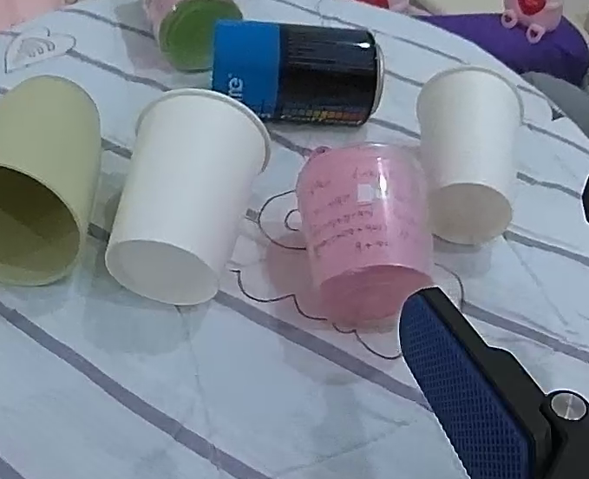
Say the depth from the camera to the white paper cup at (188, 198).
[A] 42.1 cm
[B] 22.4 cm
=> B
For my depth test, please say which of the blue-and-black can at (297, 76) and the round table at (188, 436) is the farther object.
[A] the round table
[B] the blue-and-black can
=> B
